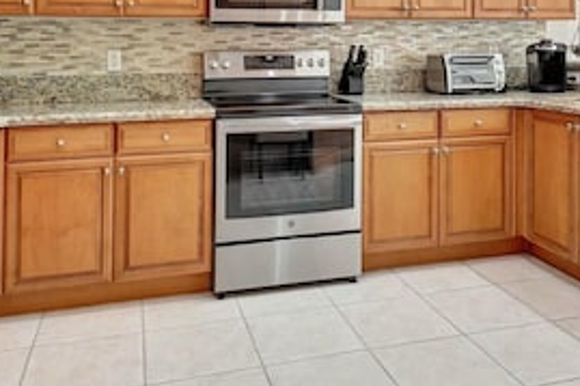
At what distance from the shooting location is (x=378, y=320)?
3086 millimetres

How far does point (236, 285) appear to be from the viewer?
11.2ft

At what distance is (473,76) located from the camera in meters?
3.90

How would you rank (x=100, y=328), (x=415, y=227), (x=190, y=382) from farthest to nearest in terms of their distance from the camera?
(x=415, y=227) → (x=100, y=328) → (x=190, y=382)

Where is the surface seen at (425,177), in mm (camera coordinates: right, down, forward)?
(736, -89, 3642)

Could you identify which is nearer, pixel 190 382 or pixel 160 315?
pixel 190 382

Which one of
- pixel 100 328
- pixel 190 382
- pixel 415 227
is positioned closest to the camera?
pixel 190 382

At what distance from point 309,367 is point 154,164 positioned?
1.20m

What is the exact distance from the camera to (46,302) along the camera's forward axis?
3.28 meters

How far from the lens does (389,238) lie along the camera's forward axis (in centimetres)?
364

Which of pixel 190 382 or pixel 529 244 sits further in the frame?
pixel 529 244

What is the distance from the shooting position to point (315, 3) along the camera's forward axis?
356cm

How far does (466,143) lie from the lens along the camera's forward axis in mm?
3657

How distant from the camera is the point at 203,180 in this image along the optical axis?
3.32 m

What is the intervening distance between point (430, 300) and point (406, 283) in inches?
10.0

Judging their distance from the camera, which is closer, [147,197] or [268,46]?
[147,197]

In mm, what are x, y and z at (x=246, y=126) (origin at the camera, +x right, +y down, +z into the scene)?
(-204, -331, 3280)

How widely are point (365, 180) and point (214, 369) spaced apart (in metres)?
1.32

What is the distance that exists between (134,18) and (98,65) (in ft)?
1.09

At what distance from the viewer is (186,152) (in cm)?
327

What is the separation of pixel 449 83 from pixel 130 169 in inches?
73.3

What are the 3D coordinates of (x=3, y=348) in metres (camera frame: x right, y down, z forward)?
(-1.14, 0.60, 2.91)

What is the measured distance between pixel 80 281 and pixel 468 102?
2.14 m
